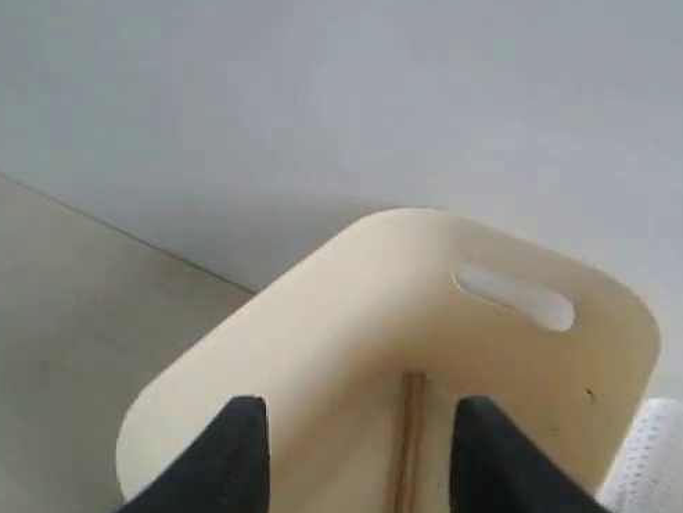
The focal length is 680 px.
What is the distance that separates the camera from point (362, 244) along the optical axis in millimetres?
400

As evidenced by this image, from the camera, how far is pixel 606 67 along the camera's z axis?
304 millimetres

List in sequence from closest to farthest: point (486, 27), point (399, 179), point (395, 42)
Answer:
point (486, 27)
point (395, 42)
point (399, 179)

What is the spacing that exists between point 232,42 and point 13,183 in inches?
15.09

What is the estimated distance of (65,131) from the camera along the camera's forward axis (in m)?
0.603

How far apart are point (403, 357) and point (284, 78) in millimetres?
202

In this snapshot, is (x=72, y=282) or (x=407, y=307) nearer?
(x=407, y=307)

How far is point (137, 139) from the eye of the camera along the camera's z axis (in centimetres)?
54.9

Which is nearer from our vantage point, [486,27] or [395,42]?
[486,27]

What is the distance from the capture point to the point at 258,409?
0.110m

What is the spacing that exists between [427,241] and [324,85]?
0.112m

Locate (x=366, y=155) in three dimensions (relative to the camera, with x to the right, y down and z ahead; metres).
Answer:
(0.015, -0.062, 0.421)

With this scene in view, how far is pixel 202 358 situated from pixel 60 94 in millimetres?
357

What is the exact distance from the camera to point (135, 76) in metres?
0.507

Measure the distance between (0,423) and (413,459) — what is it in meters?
0.278

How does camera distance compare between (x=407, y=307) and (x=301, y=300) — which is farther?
(x=407, y=307)

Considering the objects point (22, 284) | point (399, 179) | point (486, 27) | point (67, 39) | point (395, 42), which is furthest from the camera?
point (22, 284)

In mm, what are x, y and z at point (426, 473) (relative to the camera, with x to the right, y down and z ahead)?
(53, 136, 429)

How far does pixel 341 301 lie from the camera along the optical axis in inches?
15.84

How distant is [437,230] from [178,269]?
0.276 meters

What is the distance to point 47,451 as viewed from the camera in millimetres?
453

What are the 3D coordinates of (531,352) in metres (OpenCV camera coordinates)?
(0.116, 0.059, 0.414)

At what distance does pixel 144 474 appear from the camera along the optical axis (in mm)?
278
